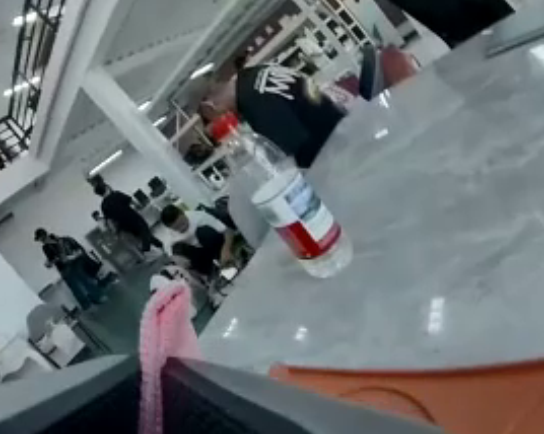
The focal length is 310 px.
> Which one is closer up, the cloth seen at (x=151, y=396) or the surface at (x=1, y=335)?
cloth seen at (x=151, y=396)
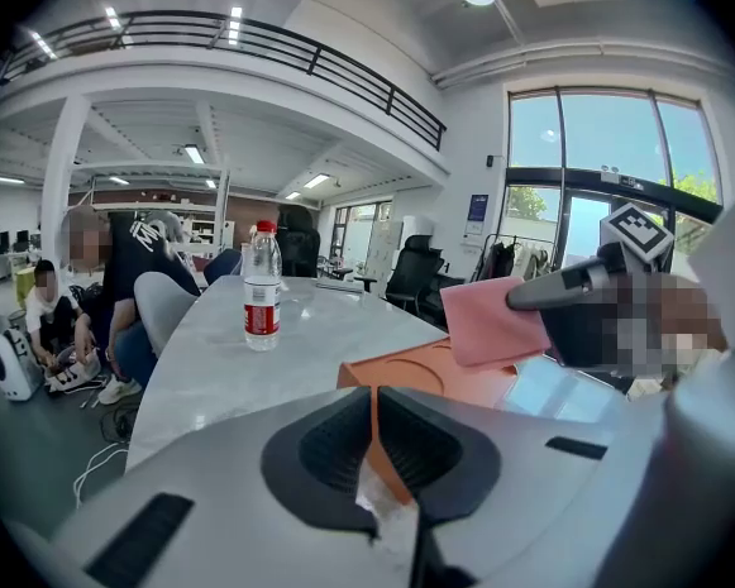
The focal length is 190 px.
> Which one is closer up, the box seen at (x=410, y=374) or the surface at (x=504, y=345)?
surface at (x=504, y=345)
